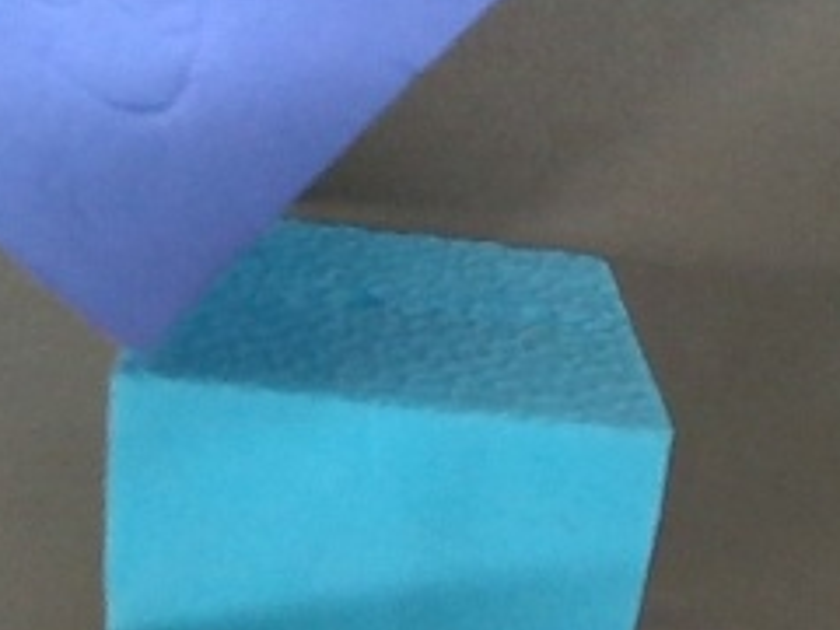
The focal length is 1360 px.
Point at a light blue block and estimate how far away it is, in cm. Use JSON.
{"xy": [372, 554], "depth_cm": 14.2}
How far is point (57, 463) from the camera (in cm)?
20.3
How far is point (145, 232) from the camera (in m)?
0.128
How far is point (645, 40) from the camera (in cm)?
18.1
